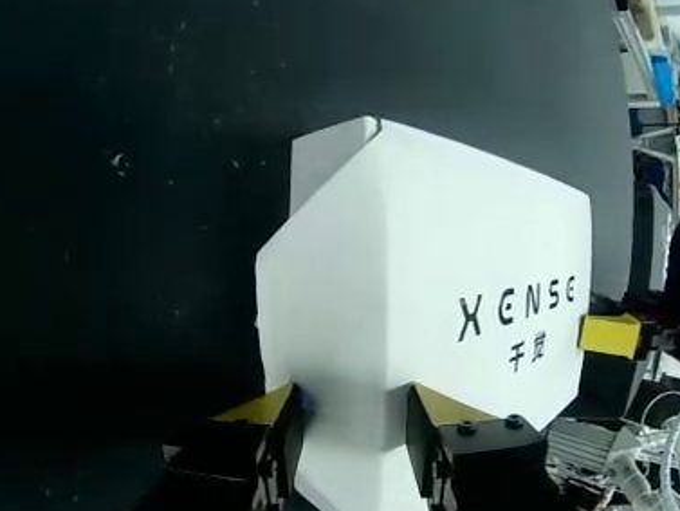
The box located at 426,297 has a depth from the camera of eleven centimetres.
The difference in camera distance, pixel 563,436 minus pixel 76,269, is one hundred forty-three centimetres.
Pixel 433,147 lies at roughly eleven centimetres from the camera.
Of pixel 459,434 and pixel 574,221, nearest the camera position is pixel 459,434.
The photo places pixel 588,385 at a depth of ninety-eight centimetres.
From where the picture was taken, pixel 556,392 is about twenty centimetres away.
